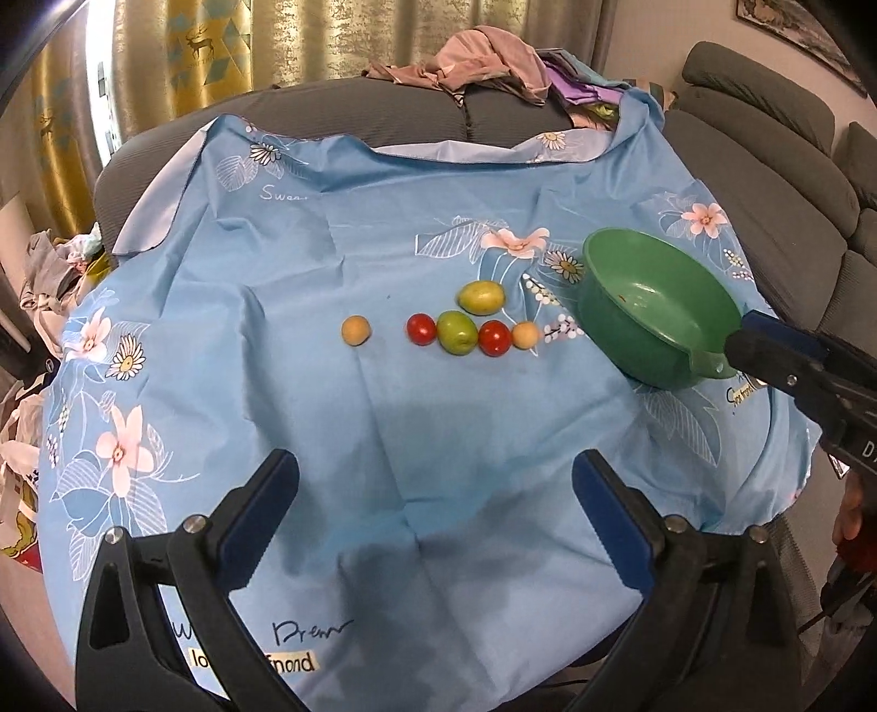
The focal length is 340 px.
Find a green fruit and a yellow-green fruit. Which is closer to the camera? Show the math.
Green fruit: at (456, 333), depth ≈ 28.2 cm
Yellow-green fruit: at (481, 297), depth ≈ 31.3 cm
Compare the depths: 28.2 < 31.3
Closer to the camera: green fruit
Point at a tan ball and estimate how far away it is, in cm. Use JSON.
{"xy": [357, 330], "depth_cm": 28.7}
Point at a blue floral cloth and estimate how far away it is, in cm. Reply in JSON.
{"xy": [329, 247], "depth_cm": 35.3}
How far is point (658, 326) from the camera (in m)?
0.340
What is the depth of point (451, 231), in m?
0.374
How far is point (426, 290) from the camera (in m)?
0.351
